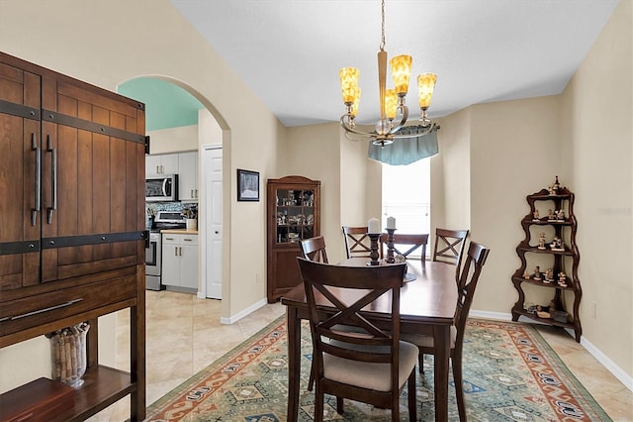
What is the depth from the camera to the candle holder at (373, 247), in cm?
220.5
